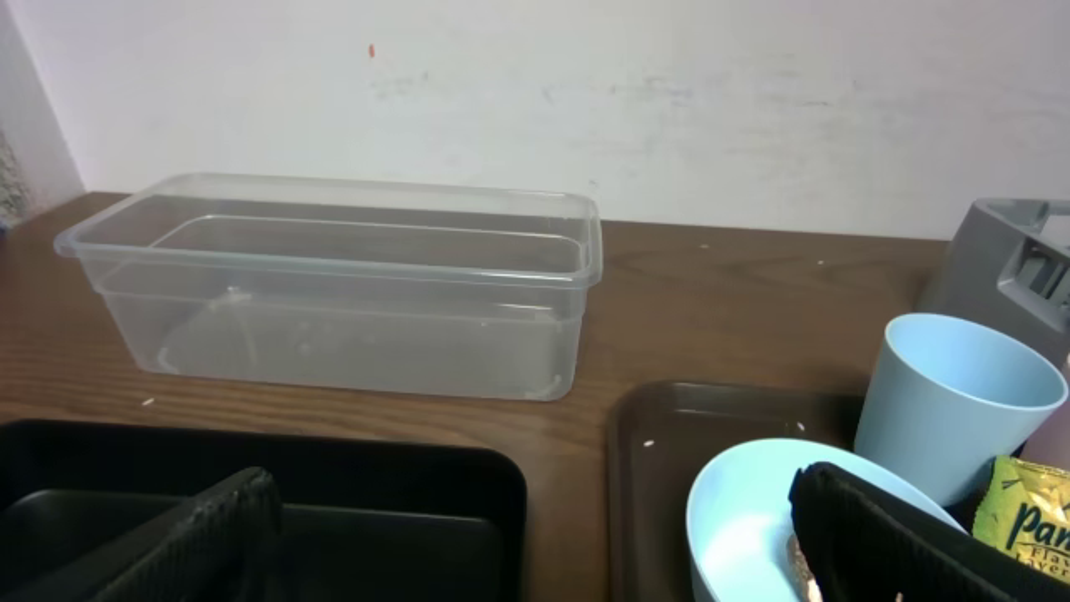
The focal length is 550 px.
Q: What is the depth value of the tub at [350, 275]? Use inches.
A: Somewhere near 12.0 inches.
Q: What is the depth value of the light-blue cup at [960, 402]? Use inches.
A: Somewhere near 9.6 inches.
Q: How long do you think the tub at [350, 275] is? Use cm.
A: 29.5 centimeters or so.
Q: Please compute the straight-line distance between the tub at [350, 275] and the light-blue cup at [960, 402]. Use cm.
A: I'd say 30.9 centimeters.
